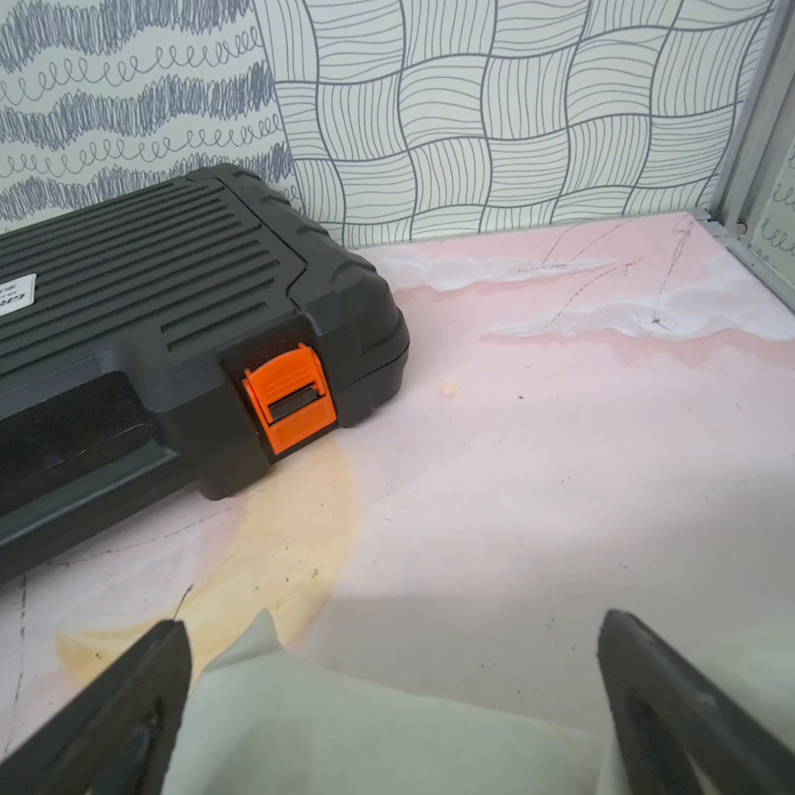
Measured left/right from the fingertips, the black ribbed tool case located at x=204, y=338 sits 8.7 centimetres to the left.
